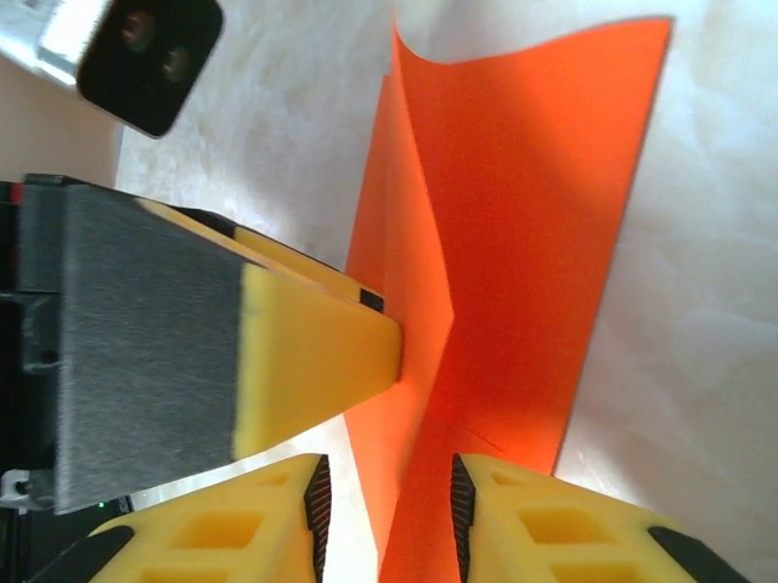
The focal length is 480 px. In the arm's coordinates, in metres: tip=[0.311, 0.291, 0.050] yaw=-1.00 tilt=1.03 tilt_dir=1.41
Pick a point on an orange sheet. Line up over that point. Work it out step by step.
Orange sheet: pixel (503, 157)
Going straight down, the gripper lands at: (513, 454)
Gap right in the image ≈ 0.003 m
Gap up in the image ≈ 0.077 m
Image right, in the arm's axes = (cos(yaw), sin(yaw)) = (cos(-1.00), sin(-1.00)) = (0.540, -0.841)
Image up, in the arm's axes = (-sin(yaw), cos(yaw)) = (0.841, 0.540)
Move = gap right * image right + gap up * image up = 0.003 * (0.540, -0.841) + 0.077 * (0.841, 0.540) = (0.066, 0.039) m
Goal = tip + move = (0.311, 0.291) + (0.066, 0.039) = (0.377, 0.330) m
Length of the move = sqrt(0.066^2 + 0.039^2) = 0.077 m
Lined up before moving (within 0.02 m)? 0.077 >= 0.02, so no
